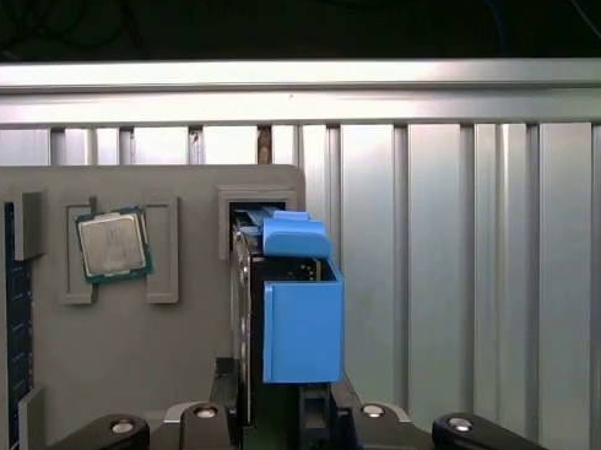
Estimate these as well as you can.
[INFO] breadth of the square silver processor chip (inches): 1.3
